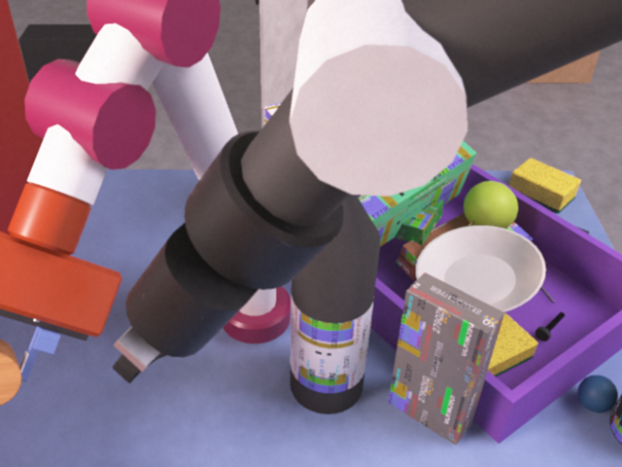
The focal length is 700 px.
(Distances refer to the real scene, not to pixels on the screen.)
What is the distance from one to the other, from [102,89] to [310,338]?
0.342 metres

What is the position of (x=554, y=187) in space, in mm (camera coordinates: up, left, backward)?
(72, -378, -1101)

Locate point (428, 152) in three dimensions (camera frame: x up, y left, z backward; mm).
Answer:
(31, -45, -267)

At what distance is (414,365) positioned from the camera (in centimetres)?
75.8

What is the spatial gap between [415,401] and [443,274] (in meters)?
0.199

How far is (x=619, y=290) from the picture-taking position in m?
0.937

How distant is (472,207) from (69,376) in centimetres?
56.6

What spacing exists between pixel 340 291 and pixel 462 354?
0.456 ft

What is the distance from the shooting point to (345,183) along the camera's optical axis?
278 millimetres

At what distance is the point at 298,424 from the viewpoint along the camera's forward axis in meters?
0.798

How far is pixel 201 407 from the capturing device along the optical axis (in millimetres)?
812

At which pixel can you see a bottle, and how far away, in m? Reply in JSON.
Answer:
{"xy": [334, 315], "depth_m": 0.703}

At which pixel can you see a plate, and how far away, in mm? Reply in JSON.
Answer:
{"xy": [486, 265], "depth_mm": 924}

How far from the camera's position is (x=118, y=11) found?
20.51 inches

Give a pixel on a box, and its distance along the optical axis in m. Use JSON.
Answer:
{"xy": [442, 356], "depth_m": 0.722}

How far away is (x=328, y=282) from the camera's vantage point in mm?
674

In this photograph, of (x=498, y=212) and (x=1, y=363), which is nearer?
(x=1, y=363)

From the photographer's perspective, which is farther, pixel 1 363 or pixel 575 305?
pixel 575 305

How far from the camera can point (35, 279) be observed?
53.6 cm
